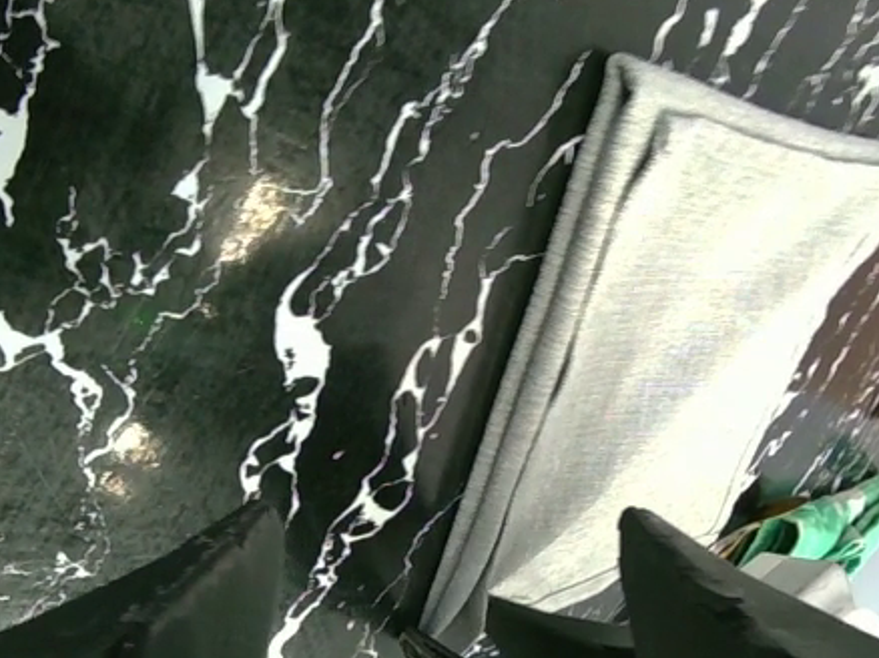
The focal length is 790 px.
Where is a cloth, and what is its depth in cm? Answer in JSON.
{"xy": [837, 528], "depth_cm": 62.3}
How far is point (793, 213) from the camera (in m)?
0.331
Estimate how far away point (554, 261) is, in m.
0.252
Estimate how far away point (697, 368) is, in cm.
35.8
